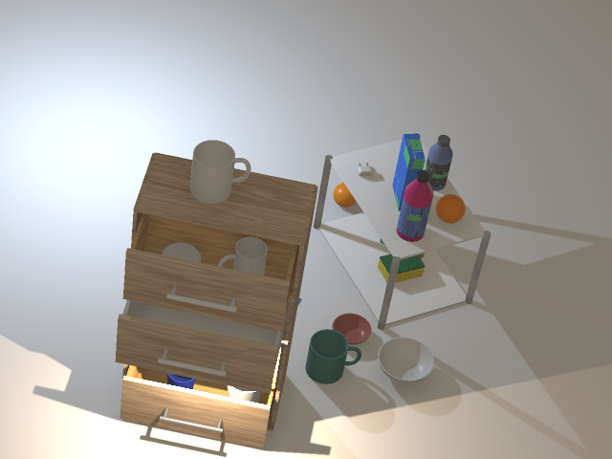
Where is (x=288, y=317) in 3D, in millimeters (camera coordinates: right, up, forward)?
(-39, -195, 3823)

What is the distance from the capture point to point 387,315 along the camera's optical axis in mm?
4286

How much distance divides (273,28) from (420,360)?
1.281m

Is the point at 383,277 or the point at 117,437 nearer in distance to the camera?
the point at 117,437

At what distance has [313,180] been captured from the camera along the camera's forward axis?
15.086ft

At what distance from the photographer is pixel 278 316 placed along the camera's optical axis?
3.553 metres

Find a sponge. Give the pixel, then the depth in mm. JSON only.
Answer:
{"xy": [405, 268], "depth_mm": 4349}

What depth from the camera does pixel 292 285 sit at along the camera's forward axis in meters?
3.680

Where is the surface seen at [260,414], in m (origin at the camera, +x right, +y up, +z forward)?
(-0.102, -0.414, 3.869)

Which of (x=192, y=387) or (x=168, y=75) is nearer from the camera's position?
(x=192, y=387)

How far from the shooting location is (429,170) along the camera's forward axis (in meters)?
4.227

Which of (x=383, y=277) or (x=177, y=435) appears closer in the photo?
(x=177, y=435)

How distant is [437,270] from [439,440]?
537 millimetres

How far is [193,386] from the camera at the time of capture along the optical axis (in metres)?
4.054

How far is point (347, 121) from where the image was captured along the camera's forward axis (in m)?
4.774

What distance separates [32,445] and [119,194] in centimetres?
82.8

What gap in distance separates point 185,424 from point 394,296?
717mm

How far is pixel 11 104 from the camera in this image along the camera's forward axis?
15.305 feet
